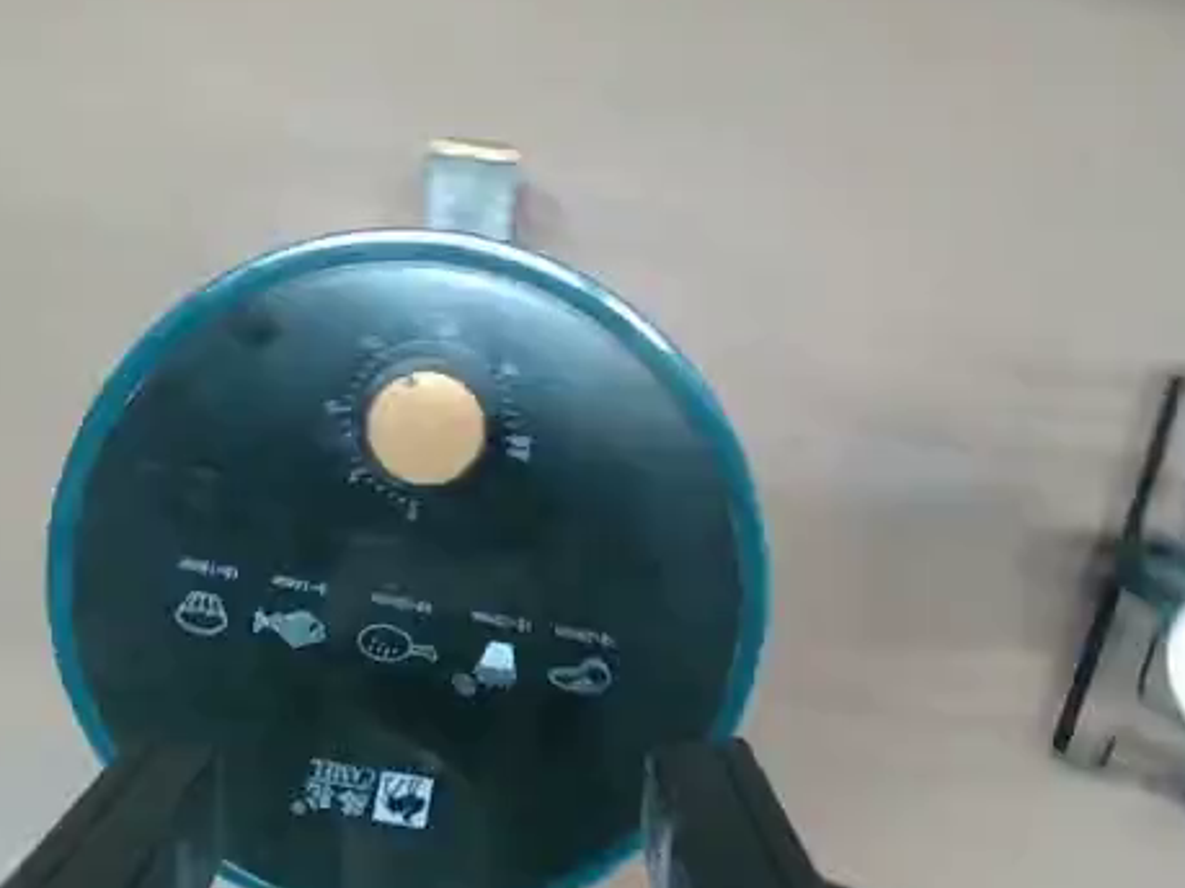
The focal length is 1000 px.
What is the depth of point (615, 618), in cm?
28.8
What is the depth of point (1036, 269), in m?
0.530
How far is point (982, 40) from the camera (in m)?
0.516
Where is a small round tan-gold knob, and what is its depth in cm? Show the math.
Pixel: (424, 427)
Endpoints: (365, 428), (486, 428)
Apparent size = 486 - 365 = 121 px
Actual size ≈ 3.1 cm
Distance = focal length * actual size / apparent size = 1000 * 3.1 / 121 = 25.6 cm
